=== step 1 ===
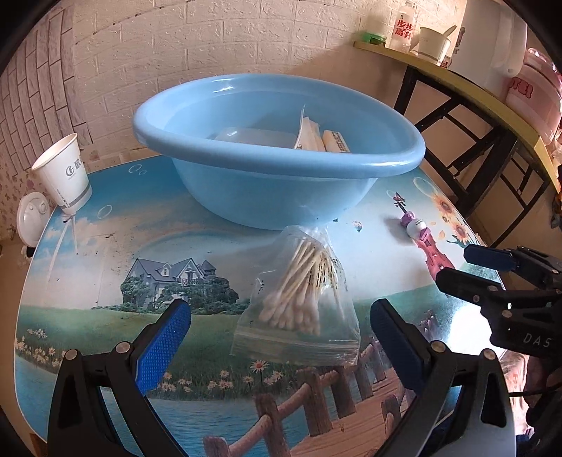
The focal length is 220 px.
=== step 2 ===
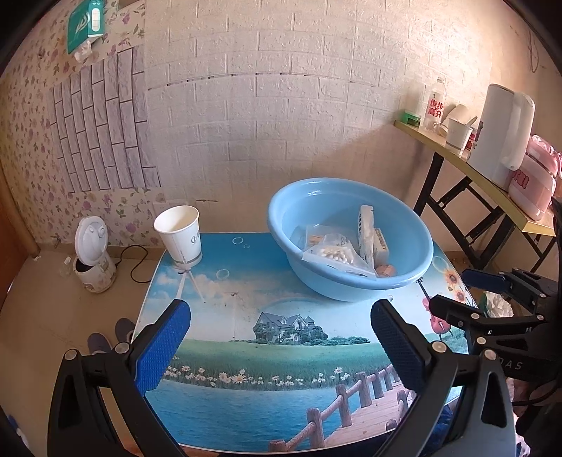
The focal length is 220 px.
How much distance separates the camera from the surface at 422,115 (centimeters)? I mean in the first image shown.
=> approx. 48.3 cm
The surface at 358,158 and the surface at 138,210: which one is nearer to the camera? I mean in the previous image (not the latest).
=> the surface at 358,158
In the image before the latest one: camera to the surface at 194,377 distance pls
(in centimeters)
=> approx. 10.5 cm
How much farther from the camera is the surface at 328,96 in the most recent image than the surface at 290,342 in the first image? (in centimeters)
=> 46.9 cm
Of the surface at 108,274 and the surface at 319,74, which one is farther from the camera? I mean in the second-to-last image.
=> the surface at 319,74
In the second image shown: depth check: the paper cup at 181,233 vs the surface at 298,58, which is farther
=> the surface at 298,58
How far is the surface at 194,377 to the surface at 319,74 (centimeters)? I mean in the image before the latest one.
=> approx. 74.2 cm
